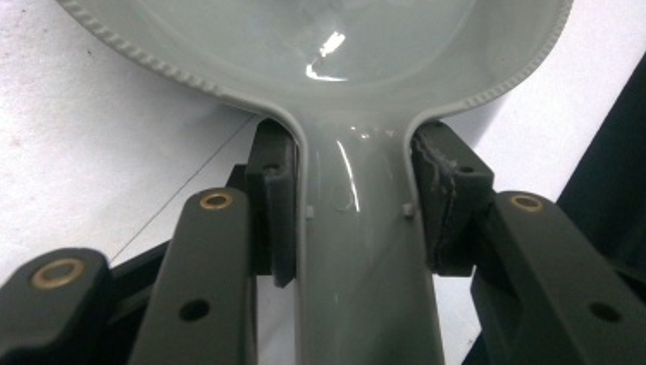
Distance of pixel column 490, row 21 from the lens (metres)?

approximately 0.129 metres

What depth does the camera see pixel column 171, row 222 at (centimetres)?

approximately 11.0 centimetres

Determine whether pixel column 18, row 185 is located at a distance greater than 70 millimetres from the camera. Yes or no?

yes

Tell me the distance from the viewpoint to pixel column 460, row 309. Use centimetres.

approximately 12.8 centimetres

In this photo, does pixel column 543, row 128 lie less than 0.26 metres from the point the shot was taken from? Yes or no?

yes

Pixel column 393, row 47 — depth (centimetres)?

approximately 12.7 centimetres

